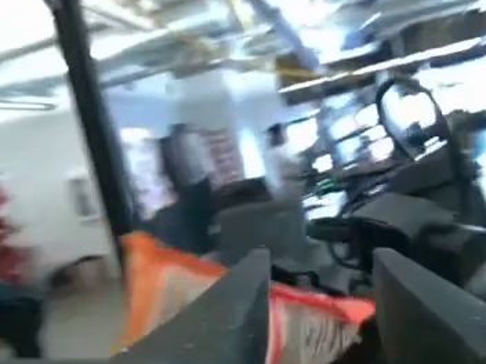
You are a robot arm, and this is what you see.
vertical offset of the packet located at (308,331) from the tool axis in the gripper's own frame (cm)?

down 6.6 centimeters

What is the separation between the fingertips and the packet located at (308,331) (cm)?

8.8 centimeters

